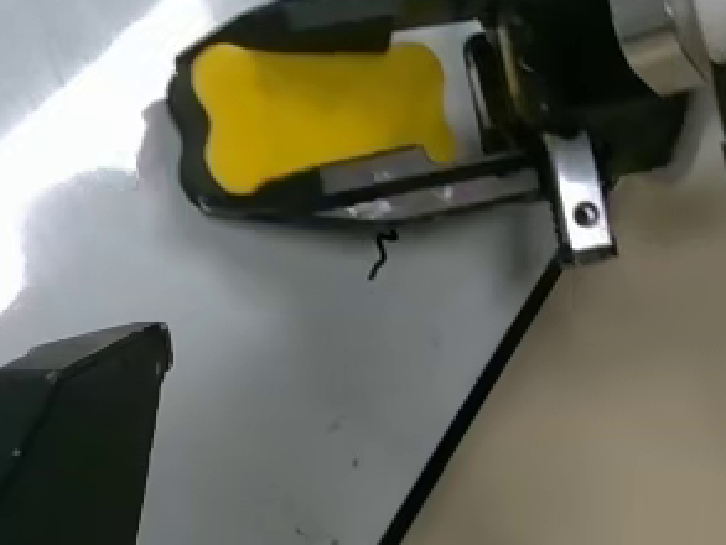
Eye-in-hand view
The spot at (343,419) lies at roughly 23.1 centimetres from the camera.
In this image, the depth of the spot at (583,308) is roughly 27.4 centimetres.
In this image, the depth of the spot at (291,13) is roughly 21.8 centimetres.
The actual distance between the spot at (192,11) and the matte yellow eraser at (310,115) is close to 4.5 centimetres.
The z-distance from the camera to the matte yellow eraser at (310,115) is 22.7 centimetres.
The range from the camera to the spot at (192,11) is 24.4 centimetres.
The depth of the spot at (263,348) is 22.6 centimetres.
From the viewpoint of this photo, the spot at (367,362) is 23.8 centimetres away.
